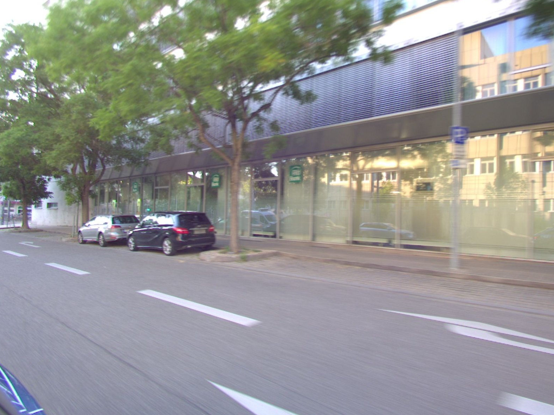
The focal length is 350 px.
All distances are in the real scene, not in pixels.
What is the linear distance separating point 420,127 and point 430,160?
3.41 m

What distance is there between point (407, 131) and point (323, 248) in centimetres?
516

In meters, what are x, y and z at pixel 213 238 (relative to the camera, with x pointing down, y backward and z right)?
(1.10, -12.91, -2.33)

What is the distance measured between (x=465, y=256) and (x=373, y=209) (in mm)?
3298

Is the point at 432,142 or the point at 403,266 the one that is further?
the point at 432,142

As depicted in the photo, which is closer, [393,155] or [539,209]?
[539,209]

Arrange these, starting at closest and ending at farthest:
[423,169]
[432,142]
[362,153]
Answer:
[432,142]
[362,153]
[423,169]

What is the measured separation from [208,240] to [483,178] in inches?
361

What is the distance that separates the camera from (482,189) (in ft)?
33.5

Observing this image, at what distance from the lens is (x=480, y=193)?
403 inches

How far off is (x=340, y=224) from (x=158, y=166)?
11863mm

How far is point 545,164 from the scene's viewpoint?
9.23 m

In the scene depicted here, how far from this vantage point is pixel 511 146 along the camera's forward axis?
32.1 ft

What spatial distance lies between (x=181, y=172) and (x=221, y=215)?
4420 mm

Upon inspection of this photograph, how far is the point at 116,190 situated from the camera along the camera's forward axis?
30427 millimetres

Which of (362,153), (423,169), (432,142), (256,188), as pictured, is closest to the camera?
(432,142)

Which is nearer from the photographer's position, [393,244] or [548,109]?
[548,109]

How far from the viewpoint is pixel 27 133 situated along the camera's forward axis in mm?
15360

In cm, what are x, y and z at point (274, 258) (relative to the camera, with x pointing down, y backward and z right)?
(157, -1101, -8)

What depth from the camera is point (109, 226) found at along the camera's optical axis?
1594 centimetres

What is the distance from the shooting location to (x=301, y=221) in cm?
1482

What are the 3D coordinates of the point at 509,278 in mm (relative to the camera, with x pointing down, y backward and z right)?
(1402, -7021, 4737)

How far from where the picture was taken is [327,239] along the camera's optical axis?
13898mm
